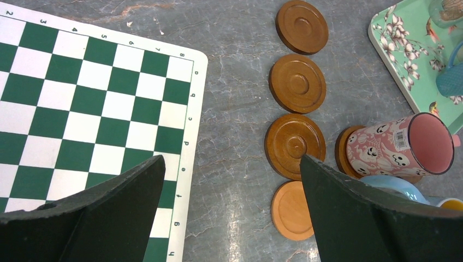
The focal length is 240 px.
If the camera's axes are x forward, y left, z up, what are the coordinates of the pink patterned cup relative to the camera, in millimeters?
(312, -223, -21)
